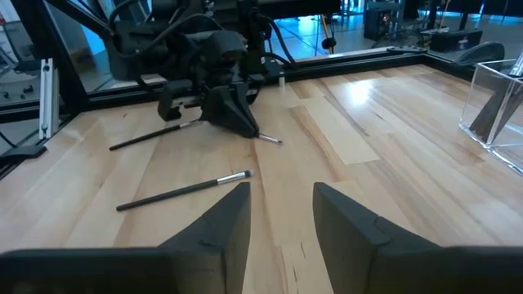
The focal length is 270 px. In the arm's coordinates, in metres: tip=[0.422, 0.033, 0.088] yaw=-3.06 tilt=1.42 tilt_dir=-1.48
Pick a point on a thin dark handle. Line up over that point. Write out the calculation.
Thin dark handle: pixel (150, 135)
Going straight down, the gripper lands: below the picture
Gap right in the picture ~ -0.184 m
Gap up in the picture ~ 0.270 m
Picture right, in the arm's axes = (cos(yaw), sin(yaw)) = (cos(-3.06), sin(-3.06)) = (-0.997, -0.082)
Picture up, in the arm's axes = (-sin(yaw), cos(yaw)) = (0.082, -0.997)
Move = gap right * picture right + gap up * picture up = -0.184 * (-0.997, -0.082) + 0.270 * (0.082, -0.997) = (0.206, -0.254) m
New position = tip + move = (0.422, 0.033) + (0.206, -0.254) = (0.628, -0.221) m
Length of the move = sqrt(0.206**2 + (-0.254)**2) = 0.327 m
Already lined up (within 0.02 m)? 0.327 >= 0.02, so no
